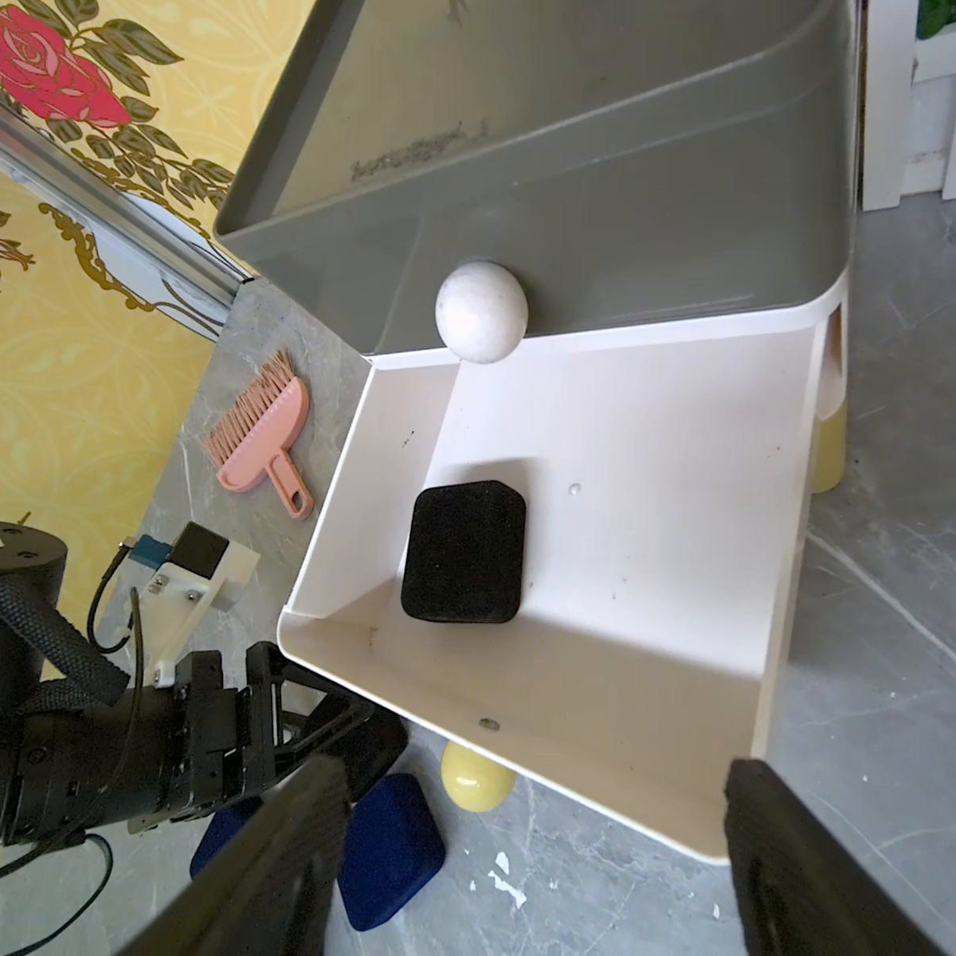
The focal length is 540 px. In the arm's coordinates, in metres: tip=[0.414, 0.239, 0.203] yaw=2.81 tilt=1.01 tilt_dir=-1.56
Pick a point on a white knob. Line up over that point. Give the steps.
White knob: pixel (479, 307)
Going straight down, the gripper lands at: (725, 777)
Error right in the image: about -0.019 m
Error up in the image: about 0.115 m
Image right, in the arm's axes = (cos(yaw), sin(yaw)) = (cos(2.81), sin(2.81)) = (-0.946, 0.326)
Image up, in the arm's axes = (-sin(yaw), cos(yaw)) = (-0.326, -0.946)
Move = error right * image right + error up * image up = -0.019 * (-0.946, 0.326) + 0.115 * (-0.326, -0.946) = (-0.020, -0.115) m
Goal = tip + move = (0.414, 0.239) + (-0.020, -0.115) = (0.394, 0.124) m
Length of the move = sqrt((-0.020)^2 + (-0.115)^2) = 0.117 m
Lined up before the move (within 0.02 m)? 0.117 >= 0.02, so no
